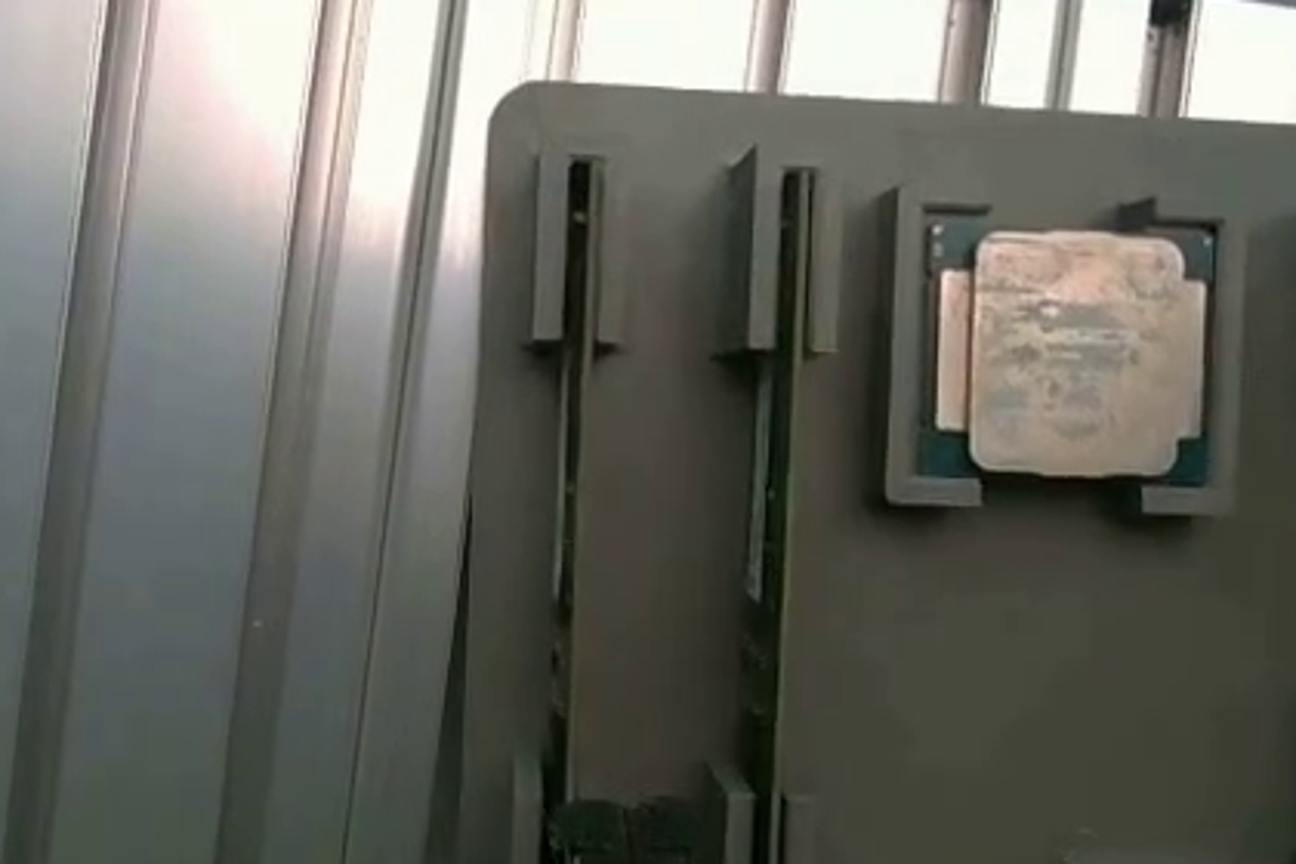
- To push the grey holder seen at x=951, y=692 off the farther of the photo's left and right edges, which side of it do I poke, right or left? Return JSON.
- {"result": "right"}
- Which of the image's two halves, left or right, should you print if you want the square processor chip seen at x=1075, y=353 out of the print? Return JSON.
- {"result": "left"}
